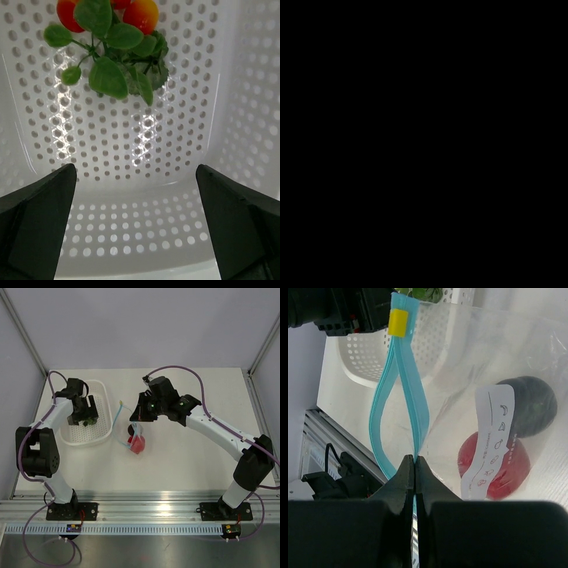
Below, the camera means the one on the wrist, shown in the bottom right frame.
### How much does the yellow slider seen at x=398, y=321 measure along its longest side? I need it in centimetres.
approx. 1.4cm

